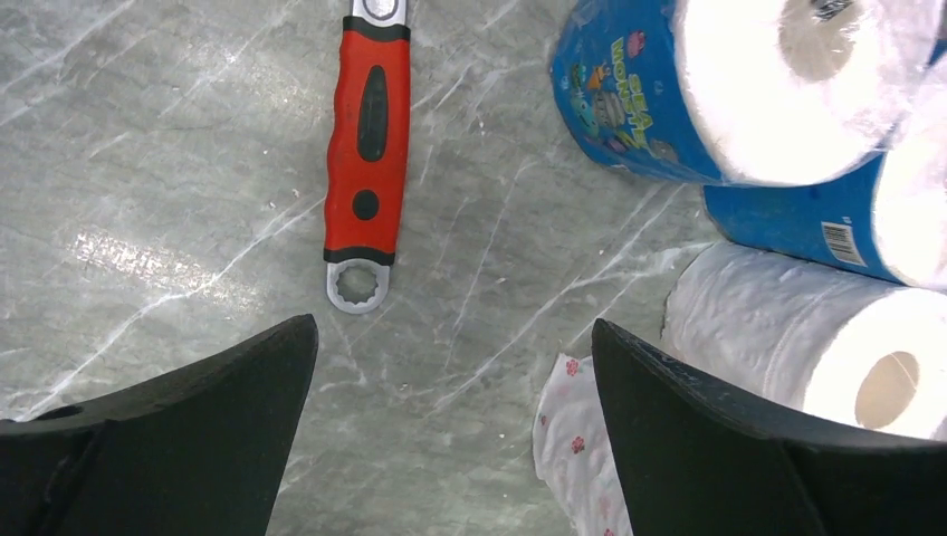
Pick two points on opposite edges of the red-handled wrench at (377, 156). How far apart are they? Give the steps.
Physical size ~ 3.5 cm
Edge pixels: (327, 153), (406, 158)
Size in pixels = sqrt((406 - 327)**2 + (158 - 153)**2) = 79 px
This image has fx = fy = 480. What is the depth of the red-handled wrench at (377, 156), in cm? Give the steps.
Depth = focal length * physical size / size in pixels = 480 * 3.5 / 79 = 21.3 cm
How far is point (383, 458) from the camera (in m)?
0.276
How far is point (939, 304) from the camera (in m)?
0.219
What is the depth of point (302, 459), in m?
0.263
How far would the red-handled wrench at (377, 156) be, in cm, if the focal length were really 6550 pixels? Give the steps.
Depth = focal length * physical size / size in pixels = 6550 * 3.5 / 79 = 290.2 cm
